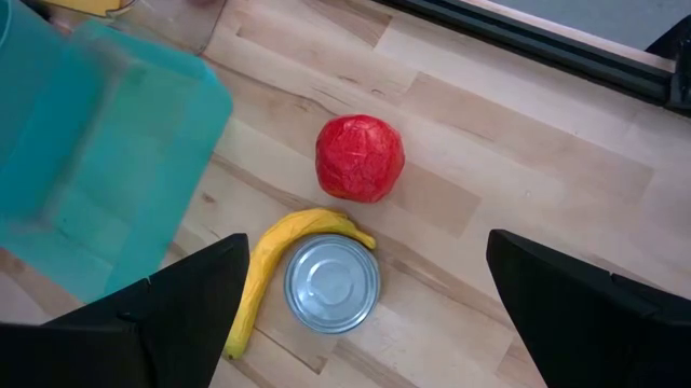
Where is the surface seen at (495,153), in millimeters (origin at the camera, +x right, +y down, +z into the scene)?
(141, -38, 325)

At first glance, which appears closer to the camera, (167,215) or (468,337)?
(468,337)

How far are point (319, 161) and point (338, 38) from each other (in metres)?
0.169

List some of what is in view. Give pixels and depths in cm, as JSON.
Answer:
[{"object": "can", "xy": [332, 282], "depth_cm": 31.1}, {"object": "red apple", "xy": [360, 158], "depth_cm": 27.6}, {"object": "banana", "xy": [260, 260], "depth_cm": 32.3}]

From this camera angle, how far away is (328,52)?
0.382 meters

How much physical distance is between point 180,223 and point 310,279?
0.173 metres

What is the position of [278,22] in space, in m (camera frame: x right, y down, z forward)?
(-0.074, -0.199, 0.404)

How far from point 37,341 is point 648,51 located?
456mm

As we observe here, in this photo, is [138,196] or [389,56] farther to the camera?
[138,196]

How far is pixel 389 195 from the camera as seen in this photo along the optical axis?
0.341 meters

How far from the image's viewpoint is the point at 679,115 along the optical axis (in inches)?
11.62

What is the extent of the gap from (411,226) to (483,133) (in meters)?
0.111

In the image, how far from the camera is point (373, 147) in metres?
0.277

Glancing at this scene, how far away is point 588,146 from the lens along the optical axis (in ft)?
1.009

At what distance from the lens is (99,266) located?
40.2 centimetres

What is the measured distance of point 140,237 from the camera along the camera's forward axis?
34.7cm

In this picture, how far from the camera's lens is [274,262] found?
1.087 ft

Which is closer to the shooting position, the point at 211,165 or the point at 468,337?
the point at 468,337
